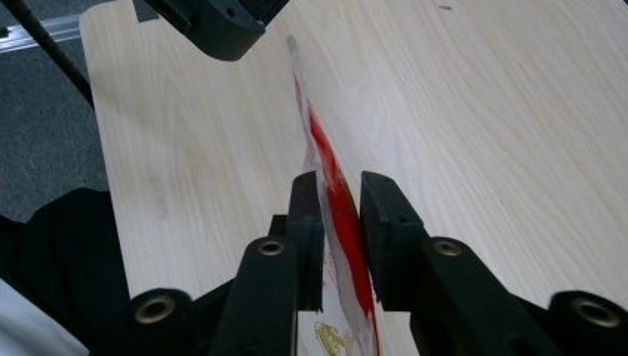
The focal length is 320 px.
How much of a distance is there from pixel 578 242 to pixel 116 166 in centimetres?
41.0

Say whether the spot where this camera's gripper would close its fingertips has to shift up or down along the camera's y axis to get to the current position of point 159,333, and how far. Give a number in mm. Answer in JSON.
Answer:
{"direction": "down", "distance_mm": 16}

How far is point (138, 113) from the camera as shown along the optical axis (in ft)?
0.963

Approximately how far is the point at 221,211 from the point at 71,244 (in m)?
0.179

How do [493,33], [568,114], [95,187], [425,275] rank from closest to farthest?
[425,275]
[568,114]
[493,33]
[95,187]

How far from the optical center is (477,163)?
0.979ft

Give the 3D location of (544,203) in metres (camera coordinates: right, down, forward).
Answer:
(0.211, 0.023, 0.290)

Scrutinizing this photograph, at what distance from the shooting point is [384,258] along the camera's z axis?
0.076 m

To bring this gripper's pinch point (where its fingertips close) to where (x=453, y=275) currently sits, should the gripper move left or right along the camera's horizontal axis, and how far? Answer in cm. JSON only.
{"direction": "right", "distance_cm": 1.8}

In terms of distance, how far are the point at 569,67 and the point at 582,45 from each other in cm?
3.8

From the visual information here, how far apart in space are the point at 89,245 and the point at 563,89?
1.681ft

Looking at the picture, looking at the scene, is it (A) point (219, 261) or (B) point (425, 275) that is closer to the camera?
(B) point (425, 275)

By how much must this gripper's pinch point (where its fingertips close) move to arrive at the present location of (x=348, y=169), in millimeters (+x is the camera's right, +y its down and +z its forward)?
(23, -16, 176)

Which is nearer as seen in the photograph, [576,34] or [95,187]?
[576,34]

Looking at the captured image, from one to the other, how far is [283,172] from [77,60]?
107.8 centimetres

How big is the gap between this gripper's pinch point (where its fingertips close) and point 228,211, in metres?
0.177

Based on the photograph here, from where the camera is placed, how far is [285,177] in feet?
0.926

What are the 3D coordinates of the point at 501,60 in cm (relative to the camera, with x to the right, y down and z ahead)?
(20.0, -12.6, 33.8)

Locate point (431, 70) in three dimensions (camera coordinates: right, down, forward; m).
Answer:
(0.122, -0.111, 0.328)

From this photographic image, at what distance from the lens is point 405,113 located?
1.017ft

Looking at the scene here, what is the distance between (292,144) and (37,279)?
0.273 metres

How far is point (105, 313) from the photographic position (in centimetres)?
30.6

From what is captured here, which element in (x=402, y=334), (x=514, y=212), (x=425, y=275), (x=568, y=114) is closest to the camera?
(x=425, y=275)

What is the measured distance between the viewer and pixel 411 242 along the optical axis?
0.245 ft

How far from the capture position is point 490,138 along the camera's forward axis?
0.307 meters

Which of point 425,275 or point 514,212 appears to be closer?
point 425,275

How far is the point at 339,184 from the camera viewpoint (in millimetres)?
100
